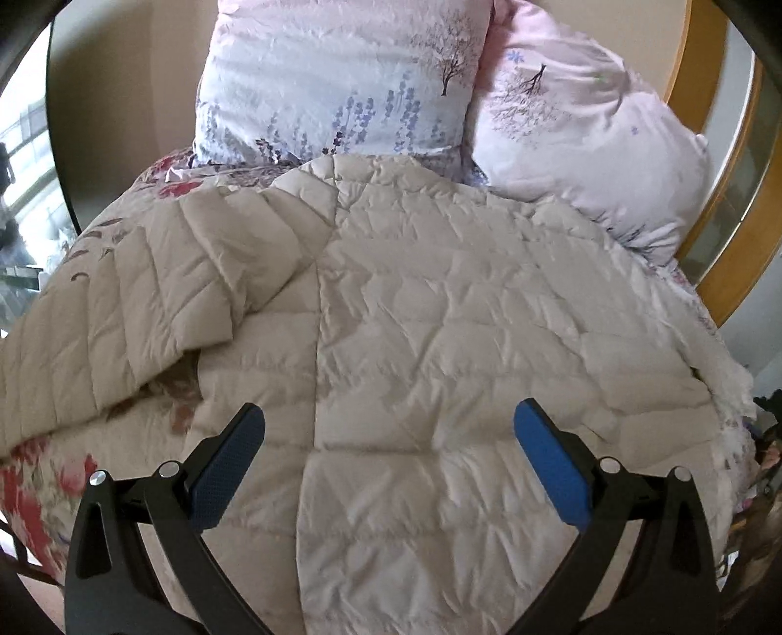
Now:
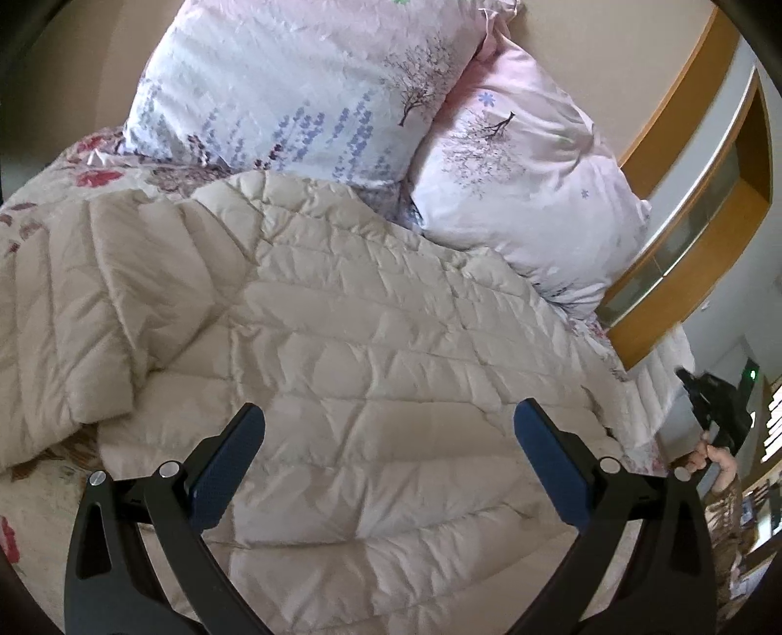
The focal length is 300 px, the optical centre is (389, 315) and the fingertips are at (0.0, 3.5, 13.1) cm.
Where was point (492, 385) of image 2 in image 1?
[567, 314]
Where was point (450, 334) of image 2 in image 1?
[523, 271]
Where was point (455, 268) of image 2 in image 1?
[525, 217]
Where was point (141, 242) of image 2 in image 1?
[232, 220]
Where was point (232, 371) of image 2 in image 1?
[321, 306]
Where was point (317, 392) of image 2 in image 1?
[397, 318]
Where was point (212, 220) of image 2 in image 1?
[292, 198]
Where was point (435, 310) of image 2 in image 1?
[507, 251]
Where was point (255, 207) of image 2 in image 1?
[329, 184]
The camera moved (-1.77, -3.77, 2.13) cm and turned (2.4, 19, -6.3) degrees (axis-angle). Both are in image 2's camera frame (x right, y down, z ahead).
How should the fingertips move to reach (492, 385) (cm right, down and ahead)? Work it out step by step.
Same point in image 1: (567, 314)
Lens distortion: large, but it mostly cancels out here
Without the rotation = (567, 314) rotated by (-2.4, -19, 6.3) degrees = (450, 338)
Parallax in y = 338 - 385 = -47 px
Pixels from centre = 338 - 315 = 23 px
Depth = (focal length * move down - pixels from centre * move ahead) / parallax = (300 * (-3.77) - 23 * 2.13) / (-47) = (-1131 - 48.99) / (-47) = -1179.99 / (-47) = 25.1 cm
Right of the camera ~ 9.1 cm
Down from the camera ~ 6.3 cm
Offset = (right, down, depth) - fingertips = (9.1, 6.3, 25.1) - (0.0, 3.5, 13.1) = (9.1, 2.8, 12.0) cm
Would closing now pinch that exact spot? no
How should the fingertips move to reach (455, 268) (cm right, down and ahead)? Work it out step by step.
Same point in image 1: (525, 217)
Lens distortion: too large to triangulate
Depth by eye ~ 34.9 cm
Right of the camera ~ 7.9 cm
Down from the camera ~ -5.6 cm
Offset = (right, down, depth) - fingertips = (7.9, -5.6, 34.9) - (0.0, 3.5, 13.1) = (7.9, -9.1, 21.8) cm
Would closing now pinch that exact spot? no
